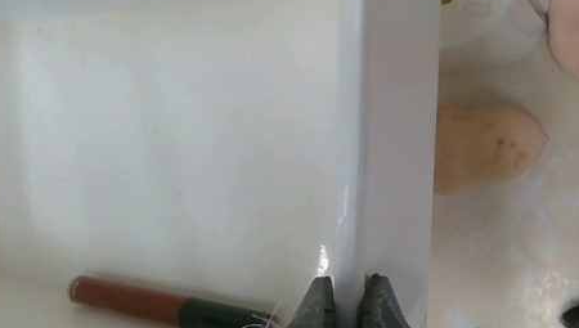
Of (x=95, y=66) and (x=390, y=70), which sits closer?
(x=390, y=70)

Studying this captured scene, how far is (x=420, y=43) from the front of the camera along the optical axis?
0.476 ft

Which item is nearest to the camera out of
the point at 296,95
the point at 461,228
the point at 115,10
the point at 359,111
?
the point at 359,111

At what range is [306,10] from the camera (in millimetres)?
187

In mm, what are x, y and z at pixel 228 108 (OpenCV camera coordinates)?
(-21, -19, 206)

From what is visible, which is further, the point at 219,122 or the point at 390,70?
the point at 219,122

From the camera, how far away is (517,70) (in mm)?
238

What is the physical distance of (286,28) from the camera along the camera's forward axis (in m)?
0.19

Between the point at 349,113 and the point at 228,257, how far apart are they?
10.5 centimetres

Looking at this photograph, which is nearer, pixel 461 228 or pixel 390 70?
pixel 390 70

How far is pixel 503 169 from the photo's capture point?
0.22m

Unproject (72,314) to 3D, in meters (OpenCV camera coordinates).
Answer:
(-0.088, 0.062, 0.238)

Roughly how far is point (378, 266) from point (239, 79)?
0.313ft

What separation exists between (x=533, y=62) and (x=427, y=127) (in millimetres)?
109

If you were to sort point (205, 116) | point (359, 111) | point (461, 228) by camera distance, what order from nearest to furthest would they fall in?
1. point (359, 111)
2. point (205, 116)
3. point (461, 228)

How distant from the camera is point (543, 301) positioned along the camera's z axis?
0.24 meters

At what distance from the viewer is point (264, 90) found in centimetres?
19.7

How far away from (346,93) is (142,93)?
4.99 inches

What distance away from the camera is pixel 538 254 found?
0.779ft

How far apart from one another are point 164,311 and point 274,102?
91 mm

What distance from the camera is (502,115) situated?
22.1 centimetres

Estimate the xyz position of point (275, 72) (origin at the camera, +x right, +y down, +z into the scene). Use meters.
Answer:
(-0.004, -0.031, 0.194)

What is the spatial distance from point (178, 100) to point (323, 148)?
64 millimetres
